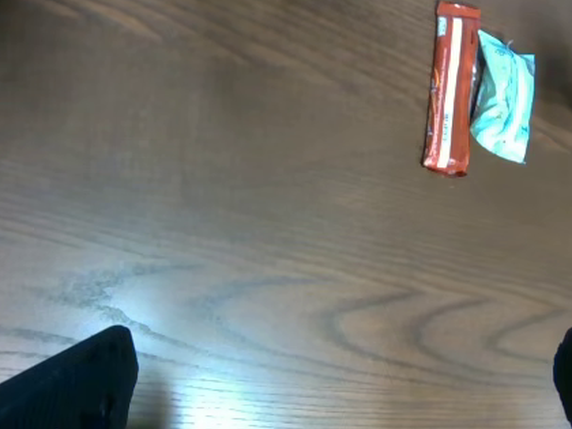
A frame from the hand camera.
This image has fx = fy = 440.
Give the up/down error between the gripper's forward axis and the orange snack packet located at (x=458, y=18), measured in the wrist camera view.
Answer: Move 3.7 centimeters up.
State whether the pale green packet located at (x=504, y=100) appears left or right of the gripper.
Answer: The answer is right.
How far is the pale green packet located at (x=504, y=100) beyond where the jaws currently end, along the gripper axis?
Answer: Roughly 37.4 centimeters.
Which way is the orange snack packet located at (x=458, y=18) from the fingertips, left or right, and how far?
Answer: I'd say 11.7 centimeters to the right.
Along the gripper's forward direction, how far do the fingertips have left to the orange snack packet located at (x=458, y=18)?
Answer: The orange snack packet located at (x=458, y=18) is 41.0 centimeters ahead.
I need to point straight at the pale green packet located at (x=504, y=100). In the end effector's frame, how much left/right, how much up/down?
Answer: To line the gripper up with the pale green packet located at (x=504, y=100) in its own frame, it should move 16.4 centimeters to the right and 3.7 centimeters down.
